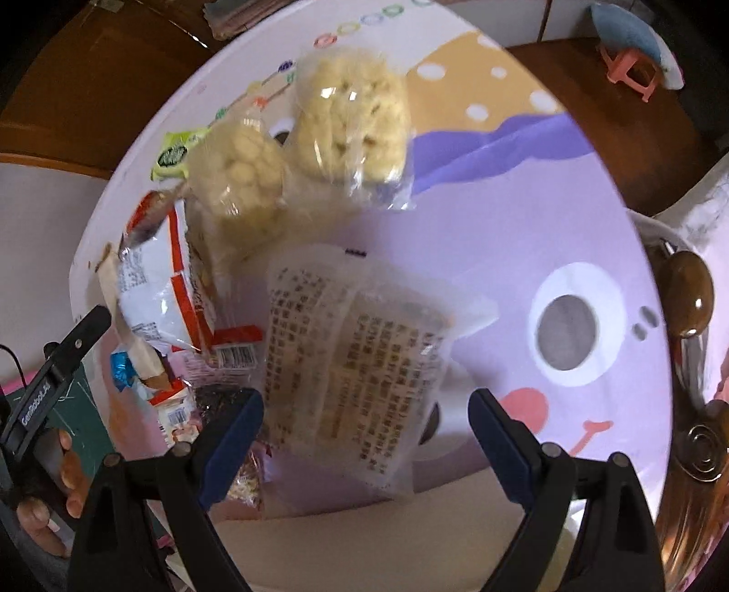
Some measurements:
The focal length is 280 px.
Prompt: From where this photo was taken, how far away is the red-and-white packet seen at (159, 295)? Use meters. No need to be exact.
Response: 0.12m or so.

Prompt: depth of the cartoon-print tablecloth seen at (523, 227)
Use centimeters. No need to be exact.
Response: Looks like 12cm.

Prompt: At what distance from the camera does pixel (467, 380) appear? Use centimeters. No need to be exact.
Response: Looks like 14cm.

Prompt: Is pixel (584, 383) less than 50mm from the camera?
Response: no

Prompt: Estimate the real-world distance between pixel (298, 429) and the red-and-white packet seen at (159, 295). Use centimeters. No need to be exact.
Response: approx 11cm

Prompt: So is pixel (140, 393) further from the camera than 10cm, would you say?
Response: yes

